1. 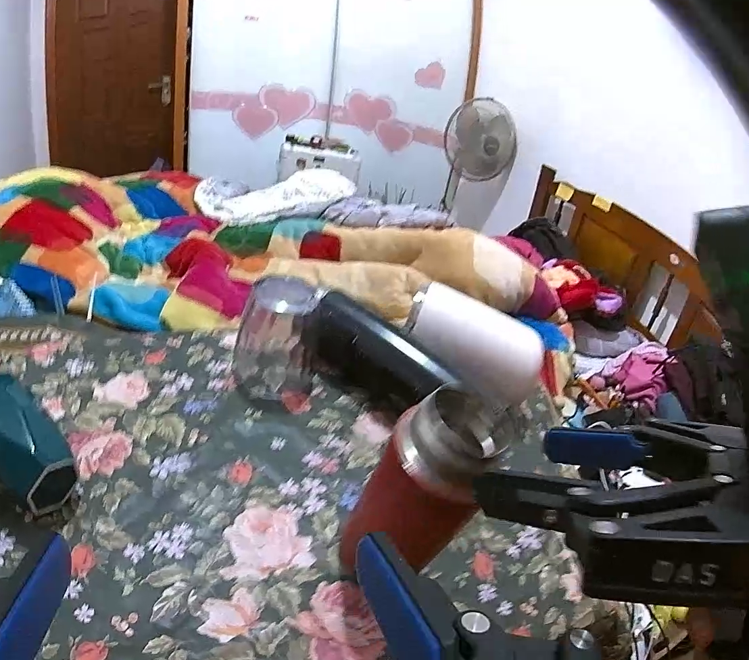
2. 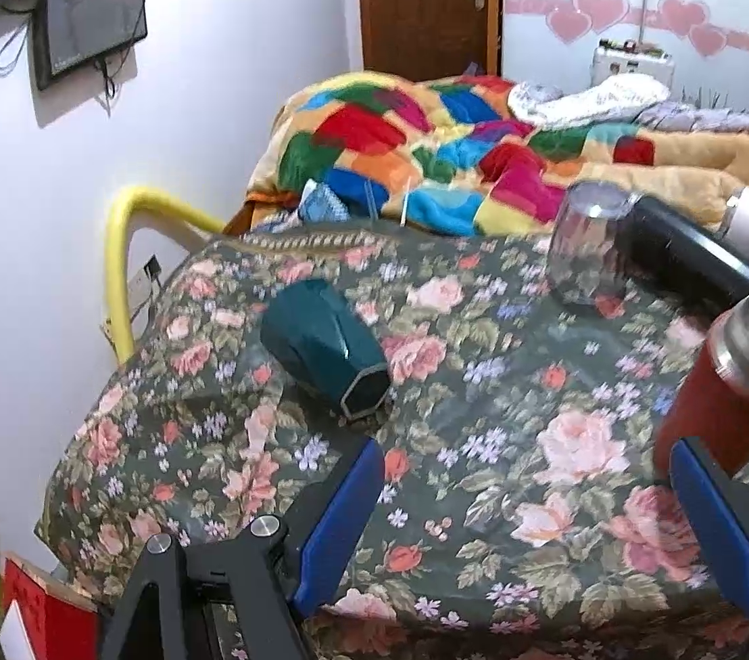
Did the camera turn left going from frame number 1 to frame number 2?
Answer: Yes
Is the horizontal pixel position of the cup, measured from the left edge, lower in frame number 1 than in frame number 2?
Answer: Yes
